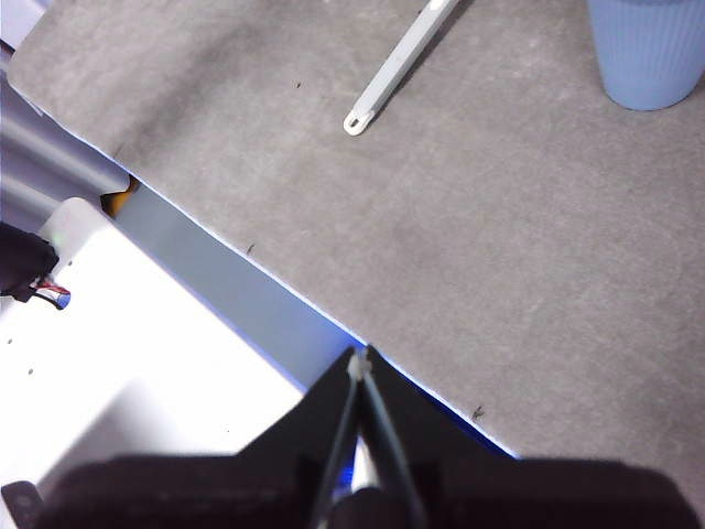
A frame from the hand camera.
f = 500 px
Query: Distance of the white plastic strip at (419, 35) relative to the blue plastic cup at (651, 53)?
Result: Somewhere around 186 mm.
